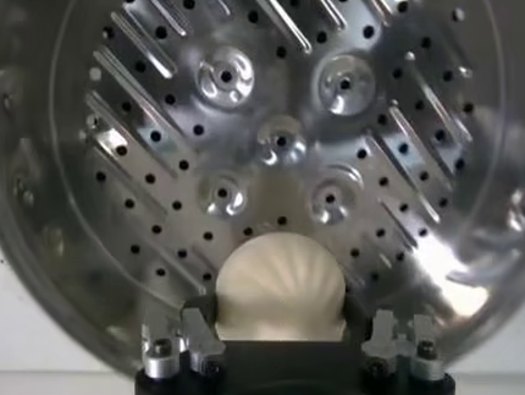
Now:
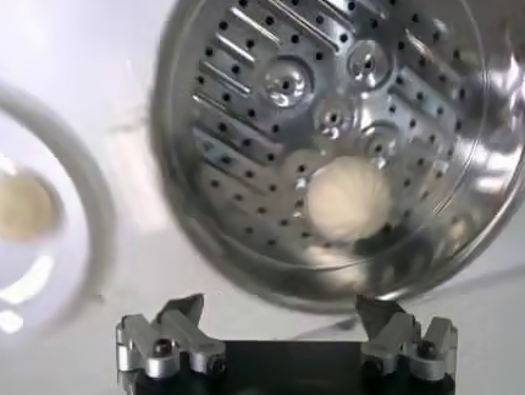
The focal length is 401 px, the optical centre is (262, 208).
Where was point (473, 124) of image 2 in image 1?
[462, 207]
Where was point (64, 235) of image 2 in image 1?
out of view
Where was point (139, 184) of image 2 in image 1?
hidden
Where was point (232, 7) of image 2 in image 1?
out of view
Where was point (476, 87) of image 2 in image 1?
[481, 161]
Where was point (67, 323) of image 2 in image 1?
out of view
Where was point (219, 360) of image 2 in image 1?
on the gripper
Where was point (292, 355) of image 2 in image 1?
on the gripper
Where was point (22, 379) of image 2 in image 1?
out of view
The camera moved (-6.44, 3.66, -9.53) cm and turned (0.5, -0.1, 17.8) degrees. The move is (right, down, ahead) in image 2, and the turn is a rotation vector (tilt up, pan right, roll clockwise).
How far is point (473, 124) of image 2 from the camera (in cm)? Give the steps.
In image 1: (462, 207)
Lens distortion: small
Without the rotation = (462, 207) rotated by (-0.5, 0.1, -17.8) degrees = (453, 149)
Parallax in y = 149 - 124 = 25 px
Pixels from centre = 149 - 208 = -59 px
Depth = (focal length * move down - pixels from centre * move ahead) / parallax = (401 * 3.66 - (-59) * (-9.53)) / 25 = (1467.66 - 562.27) / 25 = 905.39 / 25 = 36.2 cm
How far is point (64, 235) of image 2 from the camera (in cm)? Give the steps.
In image 1: out of view, so can't triangulate
Depth by eye: about 49.0 cm
